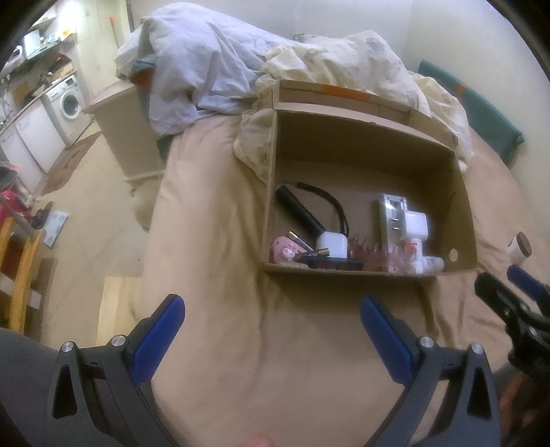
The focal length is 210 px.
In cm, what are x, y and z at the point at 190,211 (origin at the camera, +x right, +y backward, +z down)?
(-12.9, -31.6, -3.4)

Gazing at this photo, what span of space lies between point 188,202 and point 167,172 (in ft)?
0.352

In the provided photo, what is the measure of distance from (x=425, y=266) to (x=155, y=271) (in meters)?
0.375

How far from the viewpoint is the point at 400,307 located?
0.783ft

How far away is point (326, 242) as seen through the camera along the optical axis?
267mm

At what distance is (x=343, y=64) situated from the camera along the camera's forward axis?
0.334m

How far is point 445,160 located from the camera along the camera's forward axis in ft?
0.787

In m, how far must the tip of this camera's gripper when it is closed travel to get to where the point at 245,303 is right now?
0.127

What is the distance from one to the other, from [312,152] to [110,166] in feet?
4.871

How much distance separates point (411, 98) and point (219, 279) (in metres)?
0.538

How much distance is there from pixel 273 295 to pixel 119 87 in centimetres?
87.2

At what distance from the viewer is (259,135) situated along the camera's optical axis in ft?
1.155

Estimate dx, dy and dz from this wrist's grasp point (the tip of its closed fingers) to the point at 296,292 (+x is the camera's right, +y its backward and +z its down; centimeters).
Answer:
(3.0, -12.3, 3.7)

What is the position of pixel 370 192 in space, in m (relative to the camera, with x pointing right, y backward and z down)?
(0.155, -0.307, -0.065)

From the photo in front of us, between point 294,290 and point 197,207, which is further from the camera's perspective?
point 197,207

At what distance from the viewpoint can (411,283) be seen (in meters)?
0.256

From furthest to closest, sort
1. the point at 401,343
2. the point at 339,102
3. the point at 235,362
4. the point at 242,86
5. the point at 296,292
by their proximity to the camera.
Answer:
the point at 242,86 → the point at 339,102 → the point at 296,292 → the point at 235,362 → the point at 401,343

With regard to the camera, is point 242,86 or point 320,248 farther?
point 242,86

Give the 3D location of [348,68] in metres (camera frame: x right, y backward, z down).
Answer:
(0.166, -0.337, -0.359)

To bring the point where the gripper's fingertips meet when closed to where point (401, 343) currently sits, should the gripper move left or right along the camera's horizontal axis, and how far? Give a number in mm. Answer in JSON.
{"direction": "right", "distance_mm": 51}

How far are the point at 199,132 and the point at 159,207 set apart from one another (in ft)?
0.722

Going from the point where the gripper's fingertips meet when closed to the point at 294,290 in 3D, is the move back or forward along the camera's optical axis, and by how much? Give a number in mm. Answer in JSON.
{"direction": "forward", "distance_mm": 124}

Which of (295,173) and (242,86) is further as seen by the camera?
(242,86)

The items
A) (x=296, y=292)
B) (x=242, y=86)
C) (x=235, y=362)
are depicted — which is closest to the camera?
(x=235, y=362)

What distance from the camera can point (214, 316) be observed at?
234mm

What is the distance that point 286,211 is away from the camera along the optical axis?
29.7 cm

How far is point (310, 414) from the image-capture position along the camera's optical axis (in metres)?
0.171
